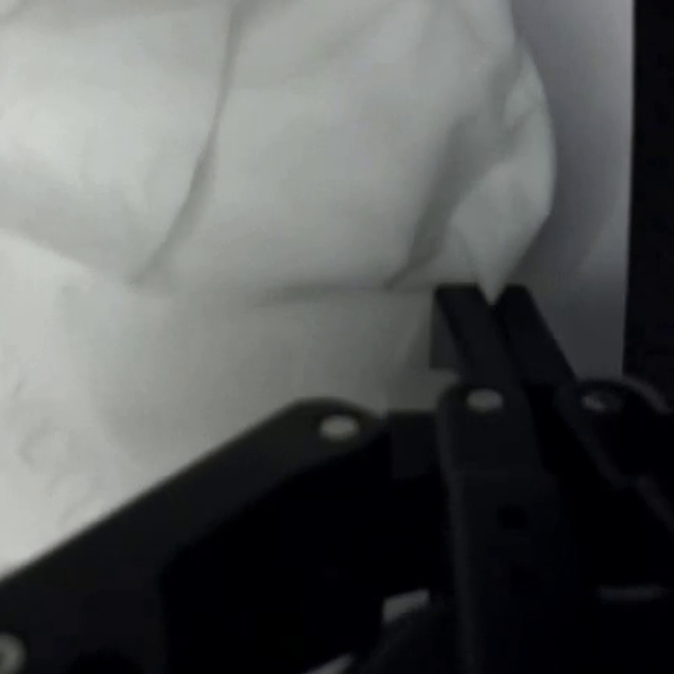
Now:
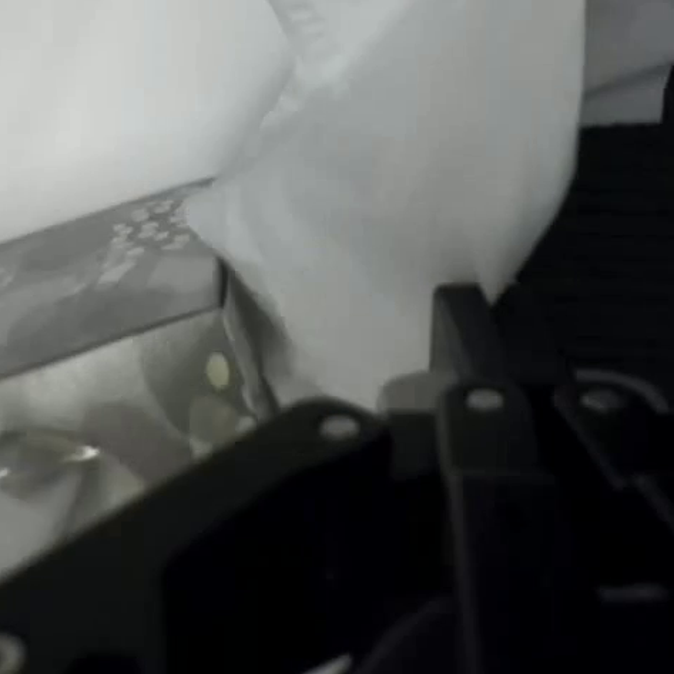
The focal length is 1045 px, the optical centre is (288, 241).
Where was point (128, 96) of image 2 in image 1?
hidden
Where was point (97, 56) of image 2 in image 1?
hidden
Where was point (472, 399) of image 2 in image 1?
on the gripper
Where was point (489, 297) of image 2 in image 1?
on the gripper
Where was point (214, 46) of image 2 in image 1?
hidden
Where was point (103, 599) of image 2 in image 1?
on the gripper
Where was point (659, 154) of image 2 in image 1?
out of view
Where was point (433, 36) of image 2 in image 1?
out of view
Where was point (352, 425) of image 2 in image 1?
on the gripper
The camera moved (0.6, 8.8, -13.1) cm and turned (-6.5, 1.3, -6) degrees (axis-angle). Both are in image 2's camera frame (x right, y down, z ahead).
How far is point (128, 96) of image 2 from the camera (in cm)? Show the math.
Match in image 1: hidden, so can't triangulate
Depth by eye: about 32.4 cm
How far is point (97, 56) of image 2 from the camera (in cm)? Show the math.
Match in image 1: hidden, so can't triangulate
Depth by eye: about 32.0 cm
